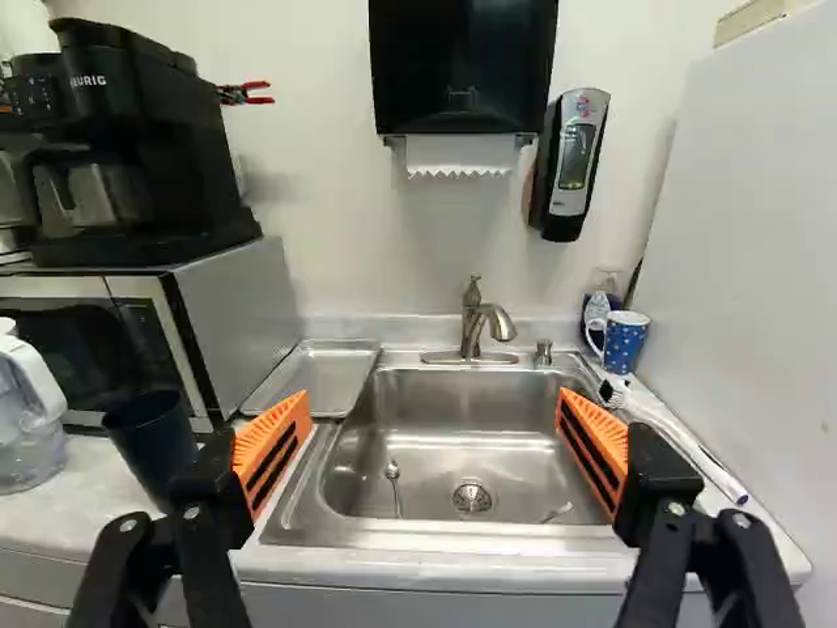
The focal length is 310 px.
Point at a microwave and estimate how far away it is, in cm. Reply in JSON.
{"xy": [202, 327], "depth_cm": 52.4}
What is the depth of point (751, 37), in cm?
45.8
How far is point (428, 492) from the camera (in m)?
0.727
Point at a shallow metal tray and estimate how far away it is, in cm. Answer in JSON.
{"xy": [332, 369], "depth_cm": 80.0}
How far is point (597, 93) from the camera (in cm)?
59.5
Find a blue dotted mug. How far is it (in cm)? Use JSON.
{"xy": [625, 327], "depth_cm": 71.4}
